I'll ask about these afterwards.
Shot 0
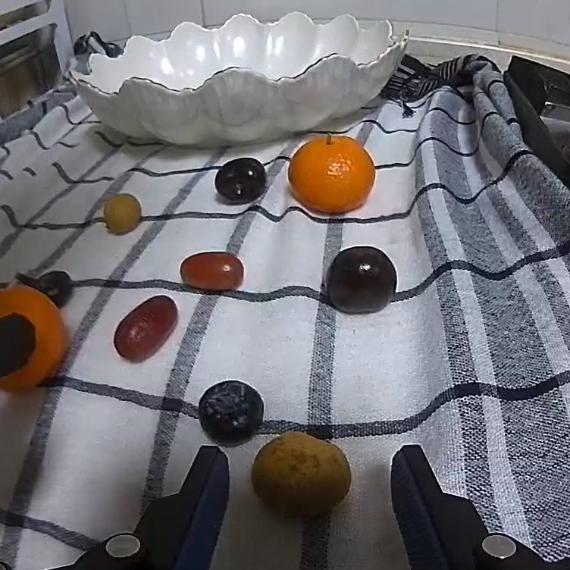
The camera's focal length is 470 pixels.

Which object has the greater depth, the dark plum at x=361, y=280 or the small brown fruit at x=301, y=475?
dark plum

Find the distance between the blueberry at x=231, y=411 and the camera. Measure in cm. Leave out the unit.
14.6

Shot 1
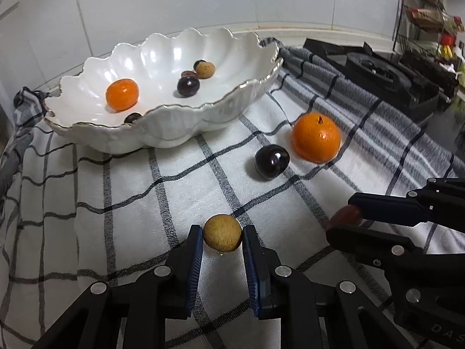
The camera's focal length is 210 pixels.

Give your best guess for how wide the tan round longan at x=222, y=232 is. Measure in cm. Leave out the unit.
2.1

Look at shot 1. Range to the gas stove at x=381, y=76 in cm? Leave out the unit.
21.9

